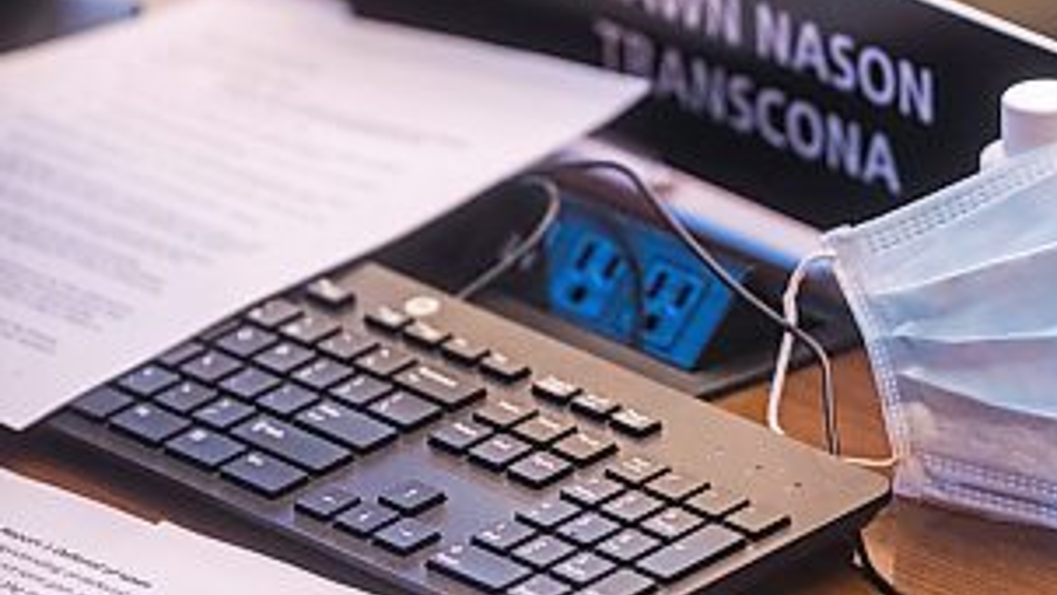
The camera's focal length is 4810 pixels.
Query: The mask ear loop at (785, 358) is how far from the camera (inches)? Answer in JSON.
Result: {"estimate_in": 65.8}
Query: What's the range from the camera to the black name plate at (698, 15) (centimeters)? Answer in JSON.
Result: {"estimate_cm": 178.7}
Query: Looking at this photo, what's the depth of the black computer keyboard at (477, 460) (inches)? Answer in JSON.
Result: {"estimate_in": 61.8}
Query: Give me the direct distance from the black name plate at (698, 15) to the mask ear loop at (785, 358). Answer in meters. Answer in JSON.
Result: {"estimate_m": 0.171}
